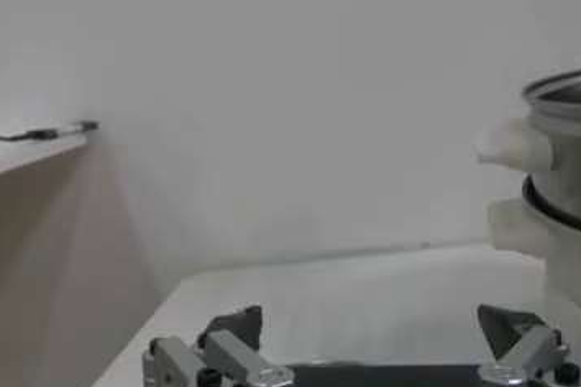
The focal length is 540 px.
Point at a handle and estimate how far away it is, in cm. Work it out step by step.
Position in the image: (511, 145)
Endpoints: (475, 145), (550, 145)
Span in the image = 550 - 475 = 75 px
True span ≈ 4.8 cm
Depth = focal length × true span / span in the image = 540 × 4.8 / 75 = 34.6 cm
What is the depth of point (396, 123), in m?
0.67
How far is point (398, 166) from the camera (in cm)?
68.4
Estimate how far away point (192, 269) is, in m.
0.75
